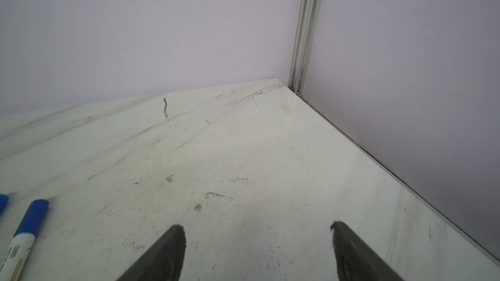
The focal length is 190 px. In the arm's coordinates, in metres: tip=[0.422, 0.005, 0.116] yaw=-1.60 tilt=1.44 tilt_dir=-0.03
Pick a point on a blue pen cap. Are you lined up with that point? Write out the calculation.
Blue pen cap: at (39, 209)
Going straight down, the gripper lands: below the image
Error right in the image: about -0.208 m
Error up in the image: about 0.060 m
Image right, in the arm's axes = (cos(yaw), sin(yaw)) = (cos(-1.60), sin(-1.60)) = (-0.029, -1.000)
Image up, in the arm's axes = (-sin(yaw), cos(yaw)) = (1.000, -0.029)
Move = error right * image right + error up * image up = -0.208 * (-0.029, -1.000) + 0.060 * (1.000, -0.029) = (0.066, 0.206) m
Target = tip + move = (0.422, 0.005) + (0.066, 0.206) = (0.488, 0.211) m
Distance to move = sqrt(0.066^2 + 0.206^2) = 0.216 m
Lined up (within 0.02 m)? 0.216 >= 0.02, so no
